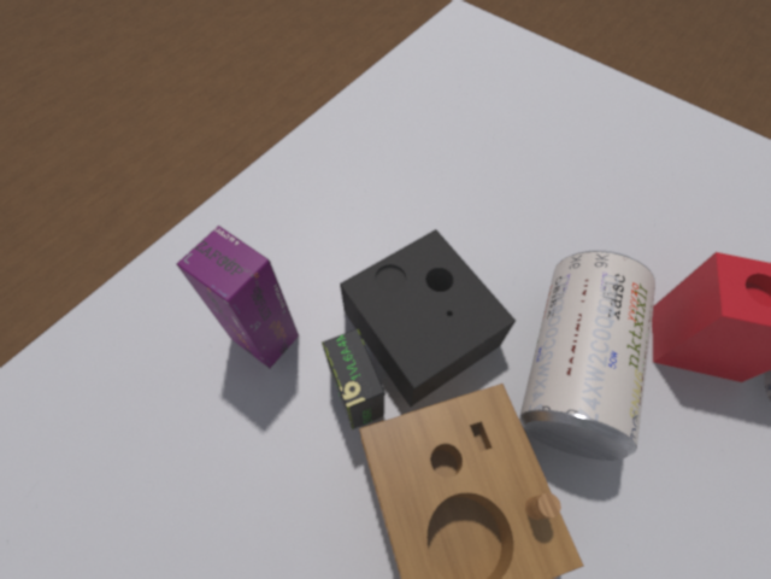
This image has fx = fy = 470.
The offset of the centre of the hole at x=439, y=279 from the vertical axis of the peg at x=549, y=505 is 14.7 cm.
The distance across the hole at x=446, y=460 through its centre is 1.8 cm.
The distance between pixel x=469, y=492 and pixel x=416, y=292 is 12.5 cm.
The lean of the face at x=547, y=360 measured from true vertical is 29 deg.
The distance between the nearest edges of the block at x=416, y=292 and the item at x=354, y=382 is 1.0 cm.
